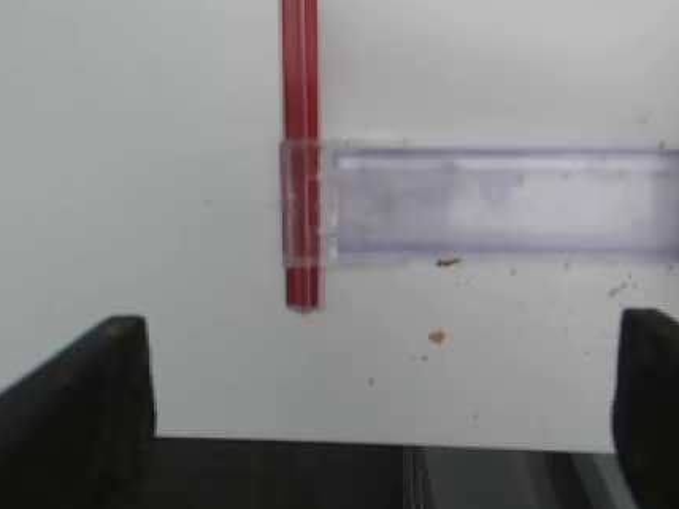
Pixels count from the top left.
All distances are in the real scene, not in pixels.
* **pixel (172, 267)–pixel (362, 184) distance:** 65 mm
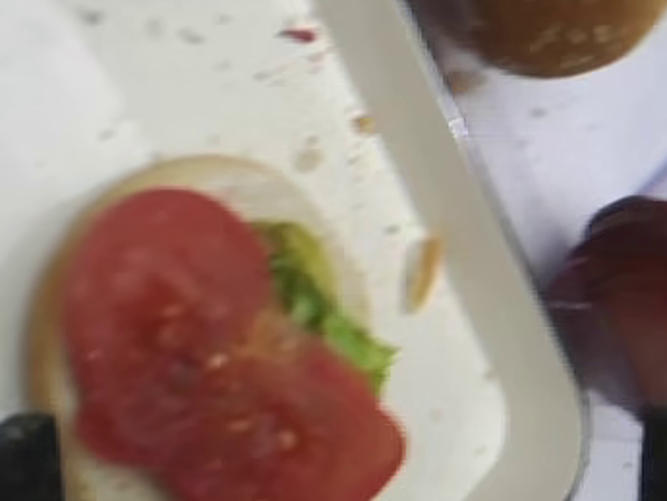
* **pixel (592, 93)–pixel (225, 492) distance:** 204 mm
